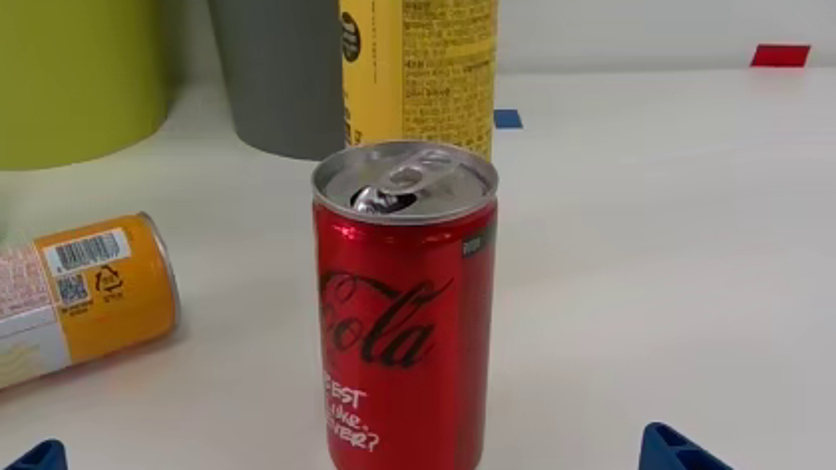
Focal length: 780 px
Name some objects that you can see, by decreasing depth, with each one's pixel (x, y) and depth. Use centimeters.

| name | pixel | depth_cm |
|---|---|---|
| red tape piece | [767, 54] | 63.6 |
| blue tape piece | [508, 118] | 54.8 |

